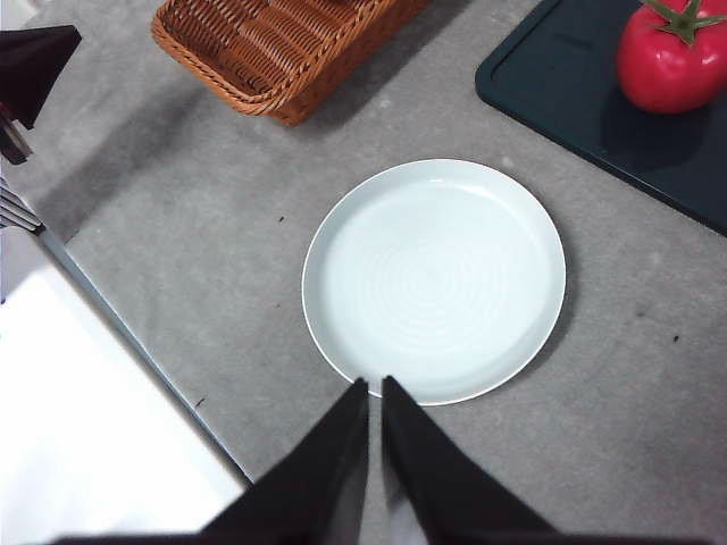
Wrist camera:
From where this photo was taken, how far away is the spot at pixel (607, 351)? No need to be exact.
33 cm.
How far back from the lens is the spot at pixel (586, 505)? No need to be exact.
30 cm.
i need the depth for the spot at pixel (690, 386)
No need to be exact.
31 cm.
Camera-to-spot at pixel (145, 371) range? No need to be exact.
41 cm.
Is the spot at pixel (558, 111) further back in the scene than the spot at pixel (686, 460)? (Y/N)
Y.
I need the actual distance from the spot at pixel (686, 460) to the spot at pixel (558, 111), not the on-screen one. No need to be exact.
25 cm.
